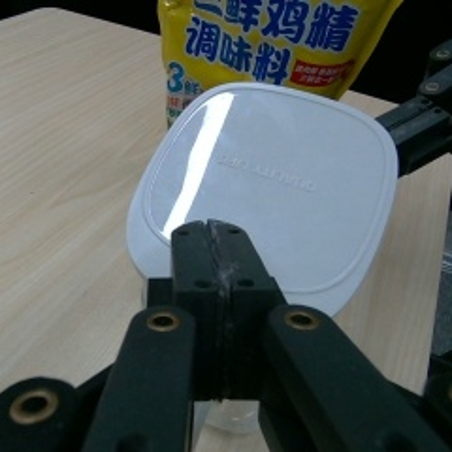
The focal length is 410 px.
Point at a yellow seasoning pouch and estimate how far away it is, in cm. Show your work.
Location: (264, 44)
Opposite edges: (164, 63), (364, 63)
Apparent size = 364 - 164 = 200 px
Physical size ≈ 11.8 cm
Distance from the camera = focal length × physical size / apparent size = 410 × 11.8 / 200 = 24.2 cm
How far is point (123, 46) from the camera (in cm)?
55.7
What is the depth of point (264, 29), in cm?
22.0
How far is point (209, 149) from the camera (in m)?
0.16
